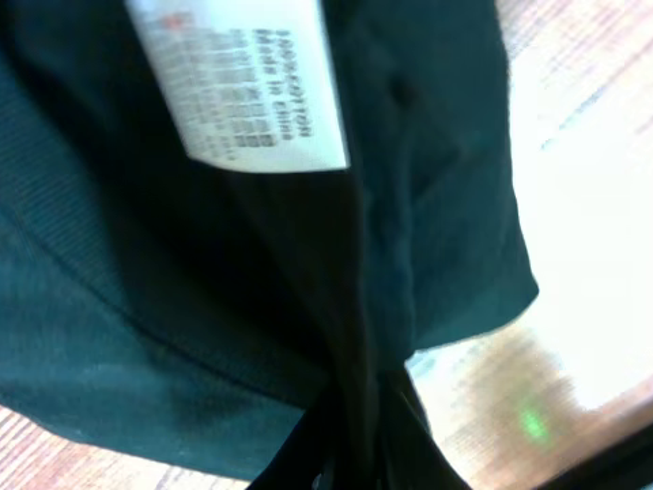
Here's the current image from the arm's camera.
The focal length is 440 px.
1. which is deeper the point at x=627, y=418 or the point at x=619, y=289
point at x=627, y=418
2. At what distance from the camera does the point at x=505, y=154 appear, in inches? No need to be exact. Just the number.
6
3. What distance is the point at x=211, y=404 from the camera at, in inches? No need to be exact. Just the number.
6
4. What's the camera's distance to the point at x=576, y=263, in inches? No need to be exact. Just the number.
7
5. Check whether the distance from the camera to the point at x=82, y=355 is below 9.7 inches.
yes
